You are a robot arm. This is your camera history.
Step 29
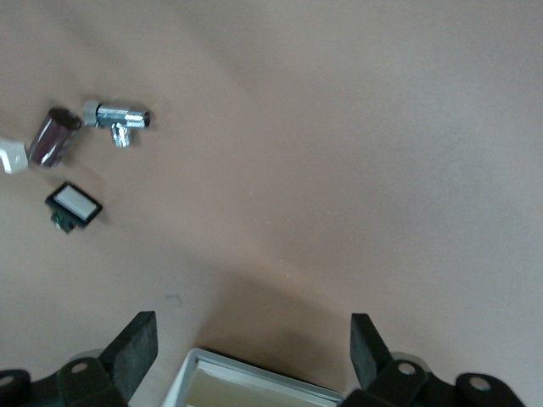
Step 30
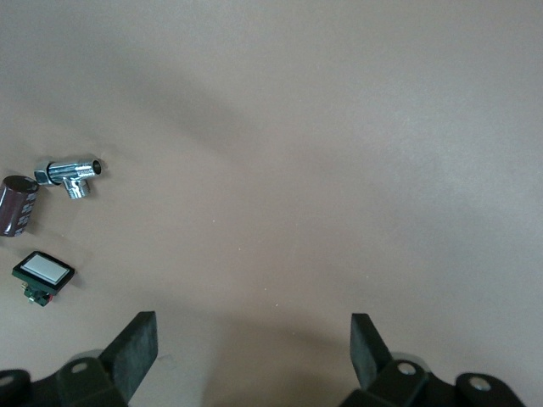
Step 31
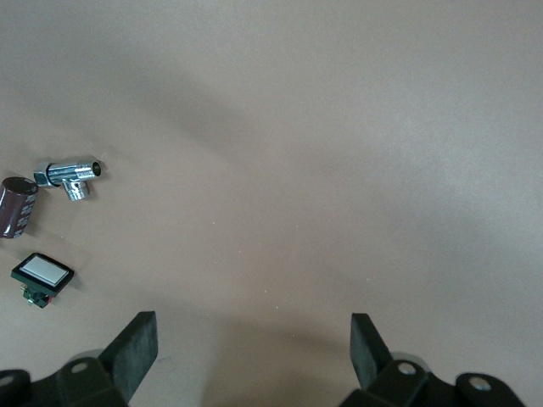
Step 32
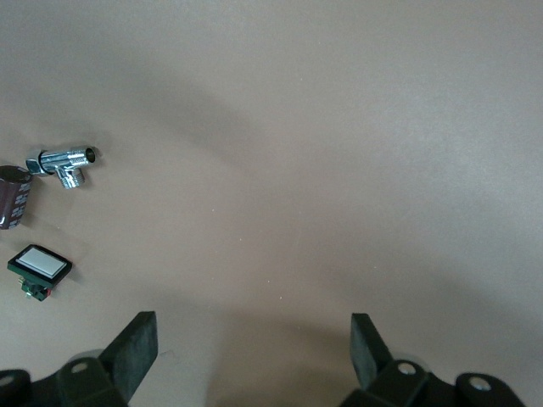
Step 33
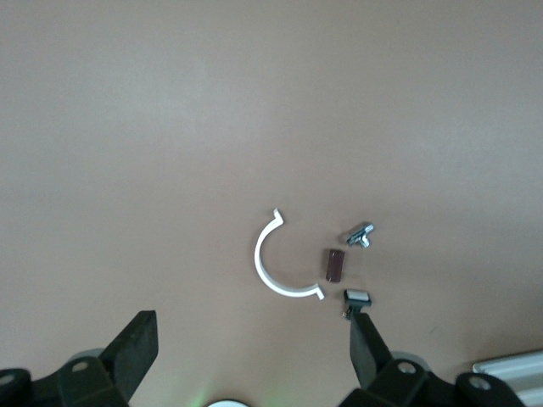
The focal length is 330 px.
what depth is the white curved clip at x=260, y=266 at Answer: ~650 mm
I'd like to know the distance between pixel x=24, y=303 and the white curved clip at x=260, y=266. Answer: ~525 mm
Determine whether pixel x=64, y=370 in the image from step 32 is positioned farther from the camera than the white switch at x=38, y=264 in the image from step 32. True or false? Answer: false
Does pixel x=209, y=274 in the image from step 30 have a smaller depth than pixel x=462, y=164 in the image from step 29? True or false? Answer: false
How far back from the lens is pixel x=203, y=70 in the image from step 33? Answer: ~606 mm
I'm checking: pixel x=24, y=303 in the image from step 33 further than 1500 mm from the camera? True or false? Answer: false
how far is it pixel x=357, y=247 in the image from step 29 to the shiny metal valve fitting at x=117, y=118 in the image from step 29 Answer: ~288 mm
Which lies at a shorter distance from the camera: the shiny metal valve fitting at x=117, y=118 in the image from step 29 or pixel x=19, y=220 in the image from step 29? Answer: the shiny metal valve fitting at x=117, y=118 in the image from step 29
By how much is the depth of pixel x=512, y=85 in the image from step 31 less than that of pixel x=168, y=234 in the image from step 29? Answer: 120 mm
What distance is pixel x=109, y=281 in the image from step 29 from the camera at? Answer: ~468 mm
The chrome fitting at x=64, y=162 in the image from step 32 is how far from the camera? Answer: ~306 mm
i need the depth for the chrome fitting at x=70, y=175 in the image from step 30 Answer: ~319 mm
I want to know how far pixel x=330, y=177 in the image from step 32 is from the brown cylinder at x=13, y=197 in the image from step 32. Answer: ~311 mm
